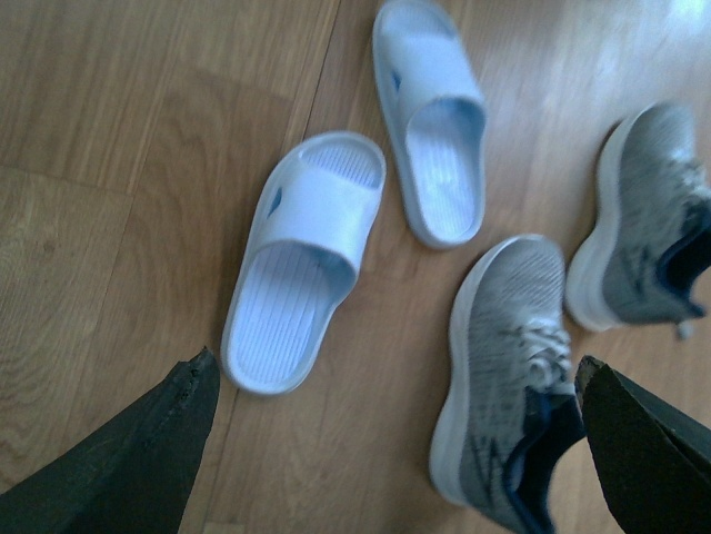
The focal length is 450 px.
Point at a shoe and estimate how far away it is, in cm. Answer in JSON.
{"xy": [636, 269], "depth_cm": 39.9}
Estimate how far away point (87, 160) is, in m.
0.34
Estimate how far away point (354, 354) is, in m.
0.40
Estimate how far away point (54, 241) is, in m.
0.33
